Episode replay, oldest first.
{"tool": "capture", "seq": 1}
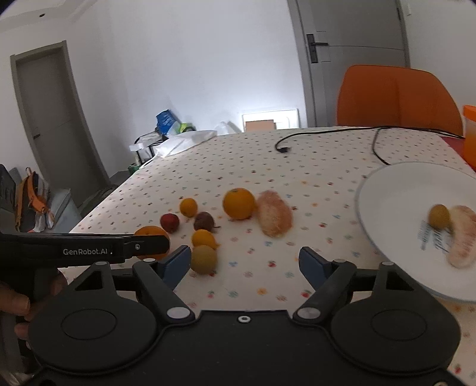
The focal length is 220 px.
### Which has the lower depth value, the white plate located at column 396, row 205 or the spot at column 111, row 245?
the spot at column 111, row 245

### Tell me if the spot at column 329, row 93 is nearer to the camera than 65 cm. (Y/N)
N

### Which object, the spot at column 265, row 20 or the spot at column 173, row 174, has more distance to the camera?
the spot at column 265, row 20

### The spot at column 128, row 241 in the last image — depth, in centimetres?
about 15.9 cm

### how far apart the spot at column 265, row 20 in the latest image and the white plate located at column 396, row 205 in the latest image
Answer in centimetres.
about 168.5 cm

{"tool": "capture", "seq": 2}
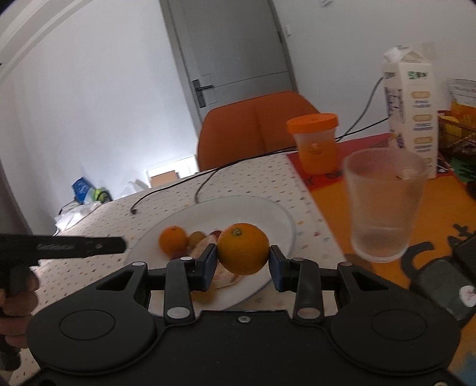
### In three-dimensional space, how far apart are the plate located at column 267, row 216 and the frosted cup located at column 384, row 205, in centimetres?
about 14.5 cm

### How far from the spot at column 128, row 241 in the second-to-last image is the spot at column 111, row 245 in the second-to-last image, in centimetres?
about 1.6 cm

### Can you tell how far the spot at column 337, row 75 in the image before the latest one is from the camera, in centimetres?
about 135.1 cm

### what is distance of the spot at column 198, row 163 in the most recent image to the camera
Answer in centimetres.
about 74.3 cm

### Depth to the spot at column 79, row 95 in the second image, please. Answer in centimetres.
about 142.3 cm

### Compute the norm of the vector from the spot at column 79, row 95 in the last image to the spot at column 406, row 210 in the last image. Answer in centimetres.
about 224.9 cm

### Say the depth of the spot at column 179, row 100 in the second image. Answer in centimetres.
about 159.0 cm

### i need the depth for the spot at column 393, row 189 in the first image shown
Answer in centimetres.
about 21.3 cm

